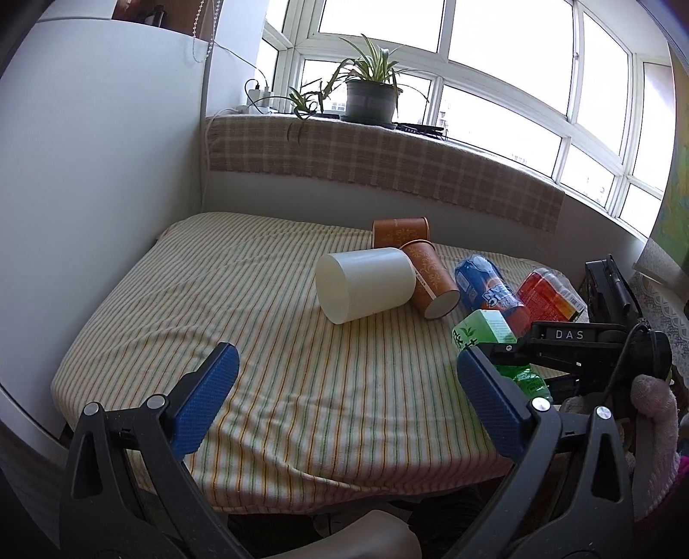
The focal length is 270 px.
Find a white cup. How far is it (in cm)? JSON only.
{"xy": [357, 284], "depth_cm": 24.8}
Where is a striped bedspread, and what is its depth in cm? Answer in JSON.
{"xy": [331, 414], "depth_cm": 19.1}
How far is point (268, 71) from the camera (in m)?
0.880
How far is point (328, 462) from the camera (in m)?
0.155
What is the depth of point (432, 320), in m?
0.309
